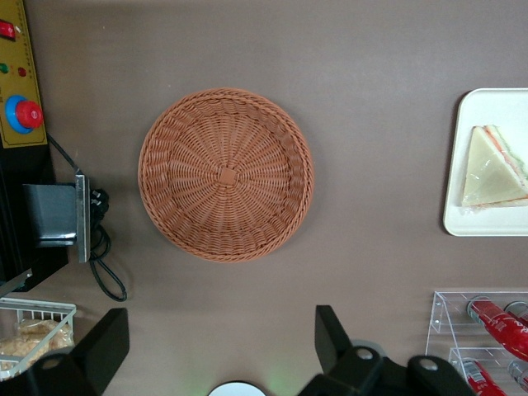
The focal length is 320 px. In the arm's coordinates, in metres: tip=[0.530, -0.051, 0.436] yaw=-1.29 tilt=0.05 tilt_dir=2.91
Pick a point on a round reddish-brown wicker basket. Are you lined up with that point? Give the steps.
Round reddish-brown wicker basket: pixel (225, 174)
Spot straight below the gripper: (263, 183)
Error right in the image ≈ -0.067 m
Error up in the image ≈ 0.017 m
Image right, in the arm's axes = (cos(yaw), sin(yaw)) = (cos(-1.29), sin(-1.29)) = (0.277, -0.961)
Image up, in the arm's axes = (-sin(yaw), cos(yaw)) = (0.961, 0.277)
Move = error right × image right + error up × image up = -0.067 × (0.277, -0.961) + 0.017 × (0.961, 0.277) = (-0.002, 0.069) m
New position = tip + move = (0.530, -0.051) + (-0.002, 0.069) = (0.528, 0.018) m
Distance to move = √((-0.002)² + 0.069²) = 0.069 m
Lined up (within 0.02 m)? 0.069 ≥ 0.02, so no
